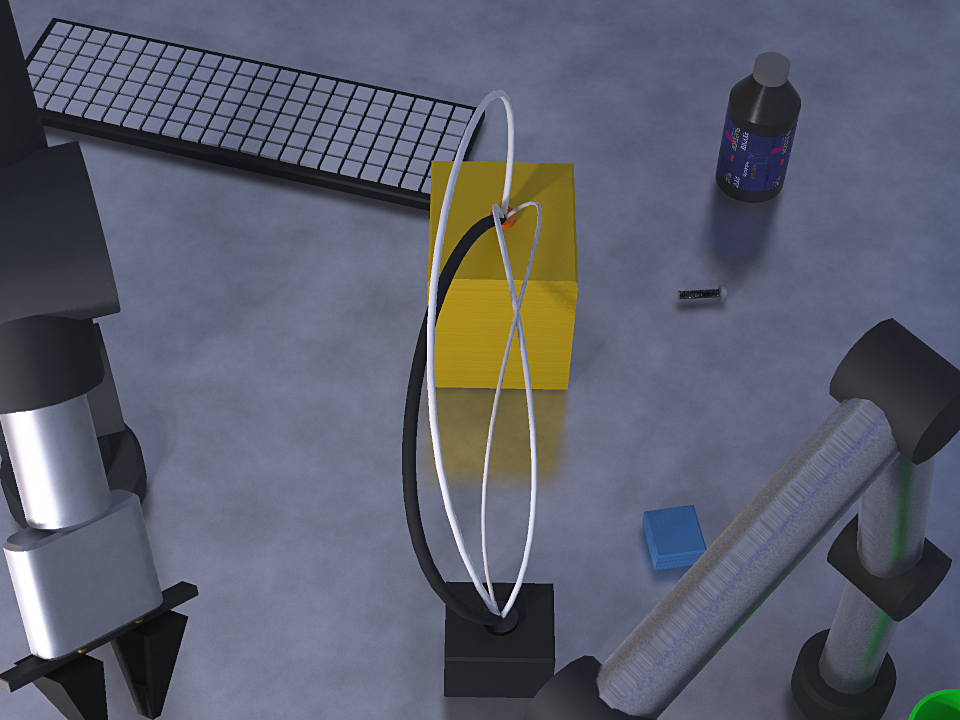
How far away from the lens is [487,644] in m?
1.252

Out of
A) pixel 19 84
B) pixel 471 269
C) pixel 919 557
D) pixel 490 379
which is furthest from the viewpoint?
pixel 490 379

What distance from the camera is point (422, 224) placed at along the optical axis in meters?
1.577

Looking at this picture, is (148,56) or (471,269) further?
(148,56)

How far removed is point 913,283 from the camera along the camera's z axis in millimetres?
1547

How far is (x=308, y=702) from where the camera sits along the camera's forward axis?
4.215 feet

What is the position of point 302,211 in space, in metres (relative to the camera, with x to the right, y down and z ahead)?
(-0.158, -0.132, 1.584)

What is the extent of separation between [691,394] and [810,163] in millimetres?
299

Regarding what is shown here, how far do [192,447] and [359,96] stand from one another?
0.408 metres

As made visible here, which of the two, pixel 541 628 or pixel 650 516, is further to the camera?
pixel 650 516

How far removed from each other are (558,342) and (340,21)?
497mm

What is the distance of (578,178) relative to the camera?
1.617m

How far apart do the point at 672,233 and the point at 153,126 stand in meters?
0.482

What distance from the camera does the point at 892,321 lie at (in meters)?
0.953

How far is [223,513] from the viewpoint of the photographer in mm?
1384

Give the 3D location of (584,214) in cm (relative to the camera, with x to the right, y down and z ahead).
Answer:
(9.3, -13.0, 158.9)

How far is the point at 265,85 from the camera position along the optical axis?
1659 mm
